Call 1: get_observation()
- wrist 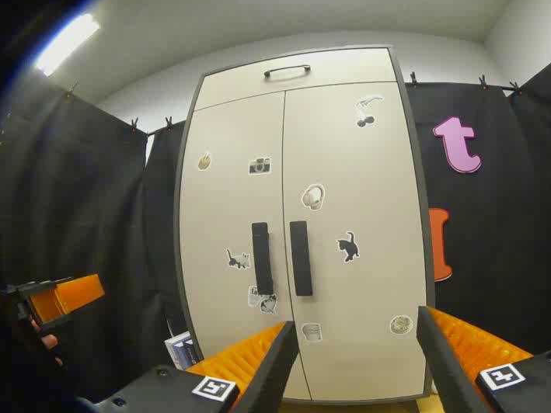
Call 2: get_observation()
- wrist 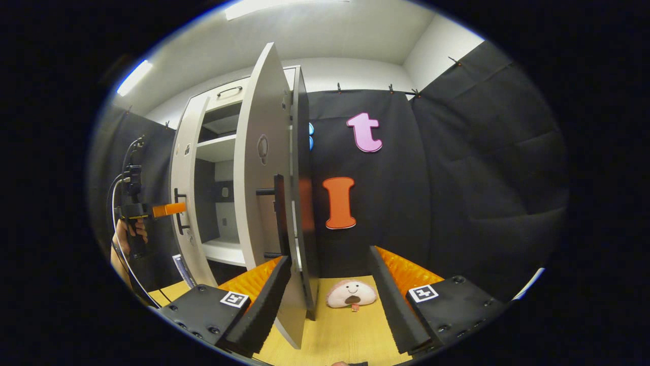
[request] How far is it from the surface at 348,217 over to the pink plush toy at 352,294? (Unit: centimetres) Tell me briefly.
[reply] Roughly 35.0 cm.
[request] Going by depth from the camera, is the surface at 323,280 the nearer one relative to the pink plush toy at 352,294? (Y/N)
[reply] N
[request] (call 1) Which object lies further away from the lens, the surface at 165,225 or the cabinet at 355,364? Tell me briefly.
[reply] The surface at 165,225.
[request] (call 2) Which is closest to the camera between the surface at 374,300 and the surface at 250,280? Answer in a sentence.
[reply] It's the surface at 250,280.
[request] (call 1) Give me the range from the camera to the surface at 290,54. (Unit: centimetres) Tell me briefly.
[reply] Approximately 57.1 cm.
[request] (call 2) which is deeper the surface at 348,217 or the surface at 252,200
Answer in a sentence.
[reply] I think the surface at 348,217.
